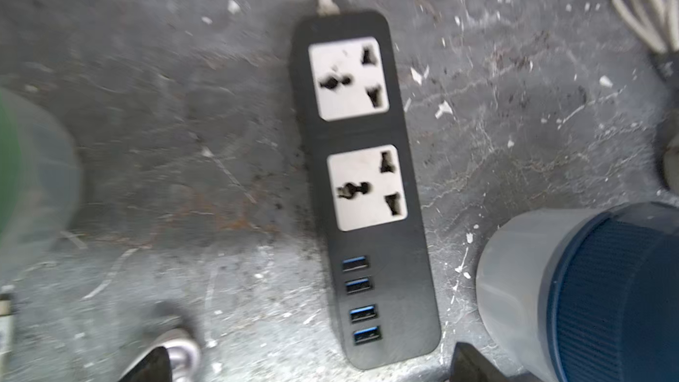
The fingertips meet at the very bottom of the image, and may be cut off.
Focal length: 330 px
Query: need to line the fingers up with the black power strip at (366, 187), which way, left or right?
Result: right
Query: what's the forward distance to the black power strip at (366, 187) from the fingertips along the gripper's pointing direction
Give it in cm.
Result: 7.7 centimetres
